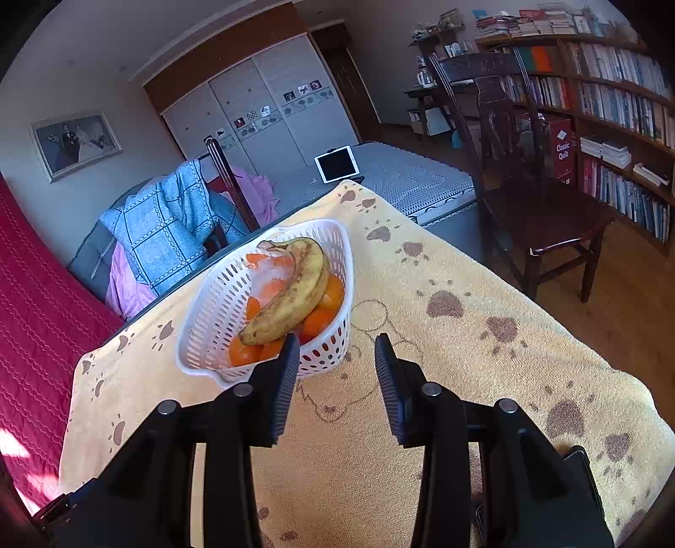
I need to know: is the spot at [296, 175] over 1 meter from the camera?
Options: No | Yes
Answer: Yes
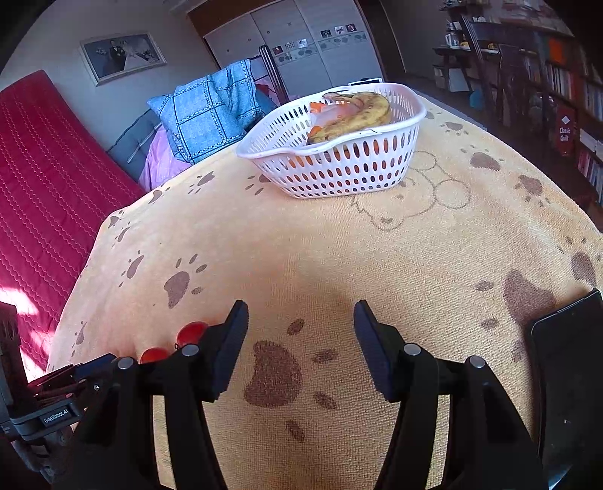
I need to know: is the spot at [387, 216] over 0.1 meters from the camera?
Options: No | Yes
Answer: Yes
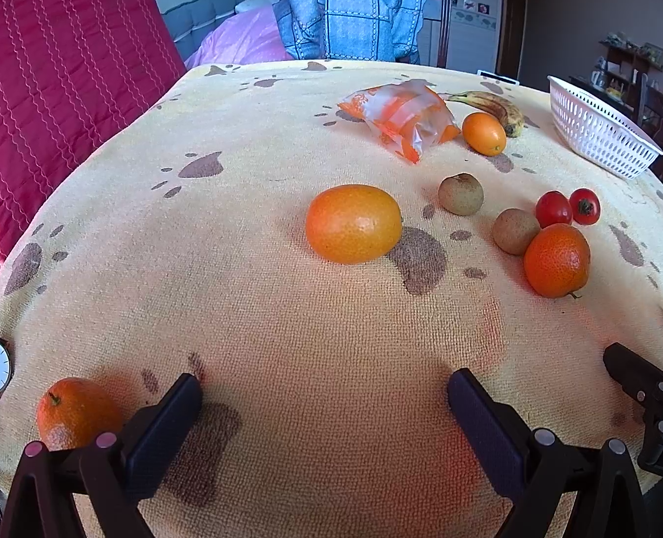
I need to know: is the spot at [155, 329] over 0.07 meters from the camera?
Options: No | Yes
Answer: Yes
